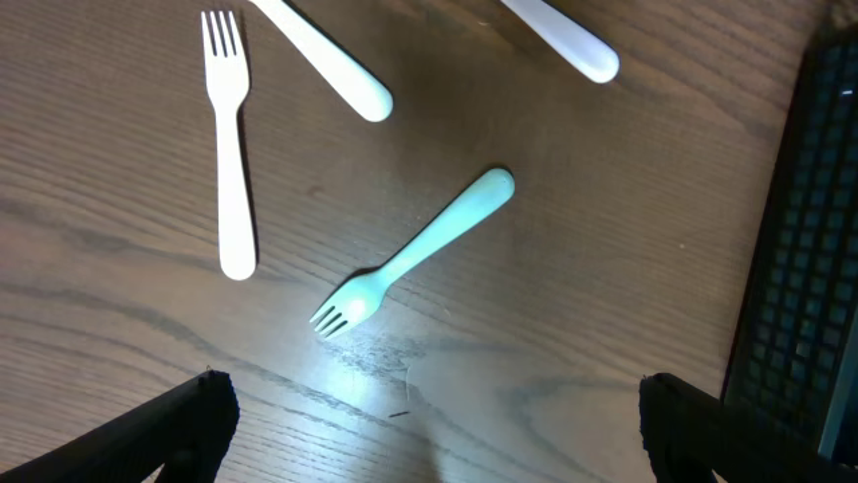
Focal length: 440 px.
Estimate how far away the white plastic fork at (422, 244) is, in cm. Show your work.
Actual size ≈ 16.0 cm
Endpoints: (318, 332), (508, 172)
Size in pixels = √((508 − 318)² + (332 − 172)²) = 248 px
Distance = focal length × actual size ÷ size in pixels = 440 × 16.0 ÷ 248 = 28.4 cm
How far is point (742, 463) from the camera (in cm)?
6.4
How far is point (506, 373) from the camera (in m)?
0.293
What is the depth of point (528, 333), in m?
0.291
